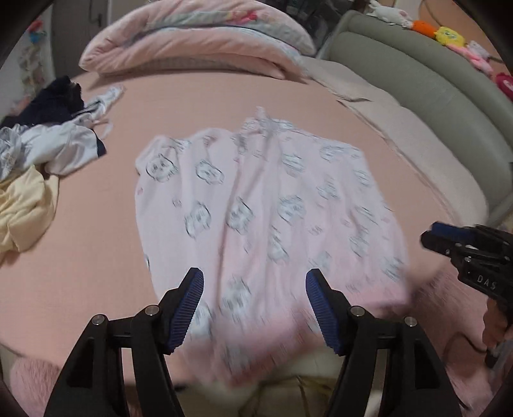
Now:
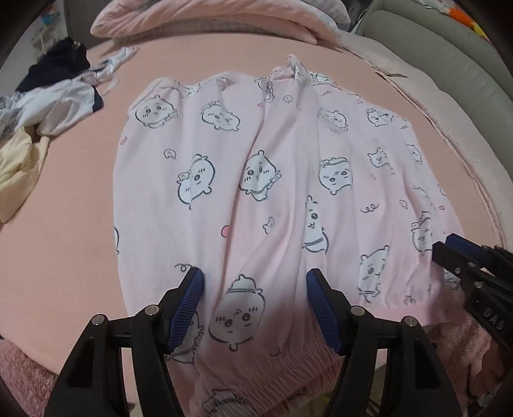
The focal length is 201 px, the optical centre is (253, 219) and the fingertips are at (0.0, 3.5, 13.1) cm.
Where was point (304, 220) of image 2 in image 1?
[269, 243]
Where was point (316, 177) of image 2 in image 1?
[277, 213]
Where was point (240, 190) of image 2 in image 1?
[227, 226]
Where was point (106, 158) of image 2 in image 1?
[124, 202]
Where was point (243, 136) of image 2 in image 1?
[226, 187]
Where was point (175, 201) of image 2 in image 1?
[184, 235]
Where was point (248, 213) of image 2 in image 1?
[233, 241]
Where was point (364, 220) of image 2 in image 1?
[312, 239]
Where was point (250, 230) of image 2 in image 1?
[235, 252]
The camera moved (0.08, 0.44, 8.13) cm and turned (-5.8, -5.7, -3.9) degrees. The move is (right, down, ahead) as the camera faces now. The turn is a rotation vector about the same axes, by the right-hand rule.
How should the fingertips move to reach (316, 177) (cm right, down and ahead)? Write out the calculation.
In image 1: (277, 213)
Lens distortion: too large to triangulate
Depth ≈ 13.4 cm
Right of the camera ≈ 4.4 cm
Down from the camera ≈ -3.0 cm
Offset = (right, down, depth) - fingertips = (4.4, -3.0, 13.4) - (0.0, 3.5, 13.1) = (4.4, -6.5, 0.3) cm
Between the fingers? no
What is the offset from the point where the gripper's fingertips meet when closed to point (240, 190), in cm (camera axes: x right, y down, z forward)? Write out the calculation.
In image 1: (227, 226)
Lens distortion: too large to triangulate
Depth ≈ 12.3 cm
Right of the camera = (x - centre x) · depth / focal length = (240 - 253) · 12.3 / 201 = -0.8 cm
Down from the camera = (y - centre y) · depth / focal length = (190 - 219) · 12.3 / 201 = -1.8 cm
Offset = (right, down, depth) - fingertips = (-0.8, -1.8, 12.3) - (0.0, 3.5, 13.1) = (-0.8, -5.3, -0.8) cm
Between the fingers? no
